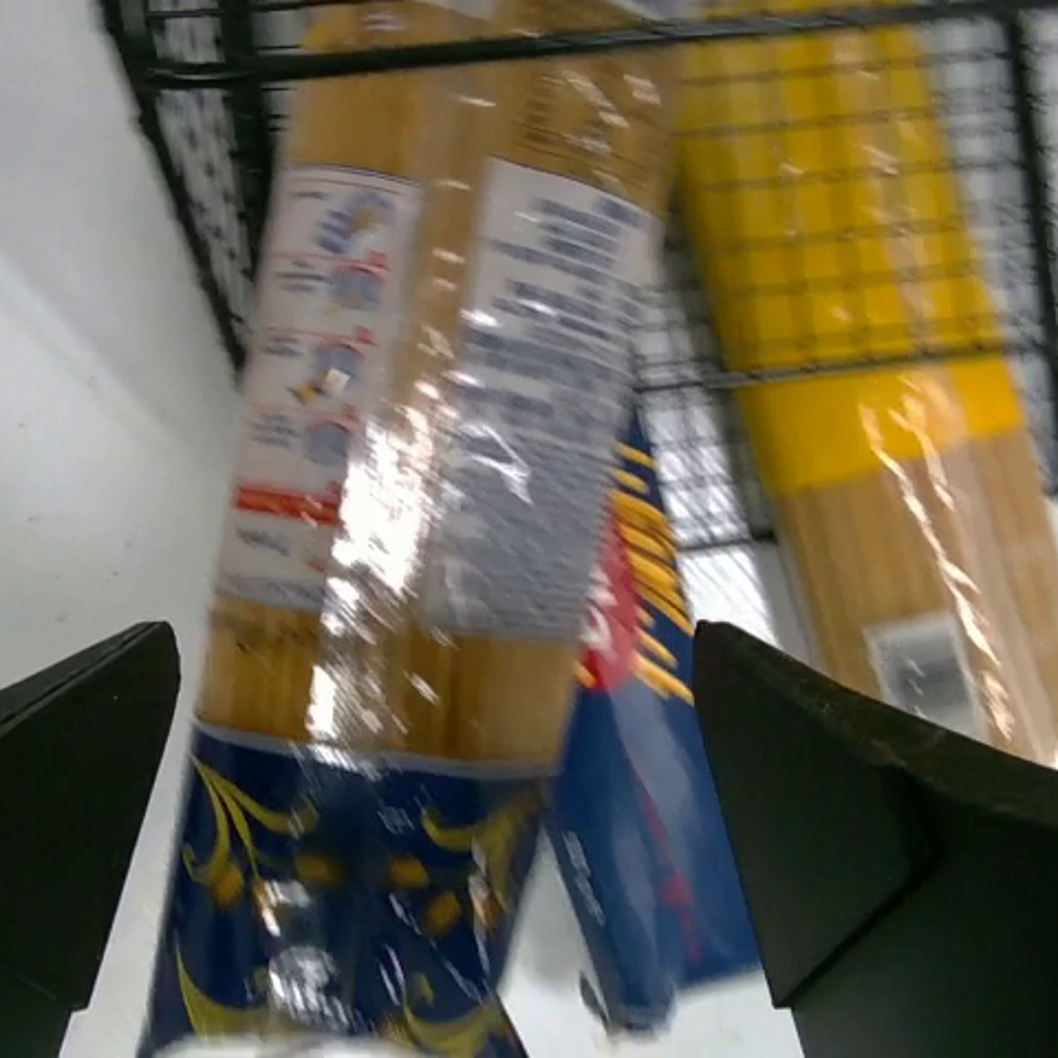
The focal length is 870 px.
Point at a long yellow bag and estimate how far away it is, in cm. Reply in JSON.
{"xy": [821, 197], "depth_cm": 25.0}
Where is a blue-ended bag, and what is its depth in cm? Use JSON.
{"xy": [635, 825], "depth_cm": 22.2}
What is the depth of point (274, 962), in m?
0.15
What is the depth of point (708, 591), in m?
0.28
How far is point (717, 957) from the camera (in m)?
0.23
